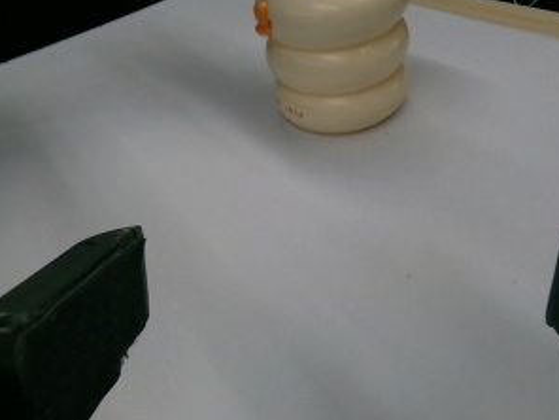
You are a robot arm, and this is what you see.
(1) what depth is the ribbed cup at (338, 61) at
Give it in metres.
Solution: ~0.257 metres.
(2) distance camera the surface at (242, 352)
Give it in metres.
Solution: ~0.200 metres.
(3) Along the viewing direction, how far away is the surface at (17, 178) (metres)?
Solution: ~0.345 metres.
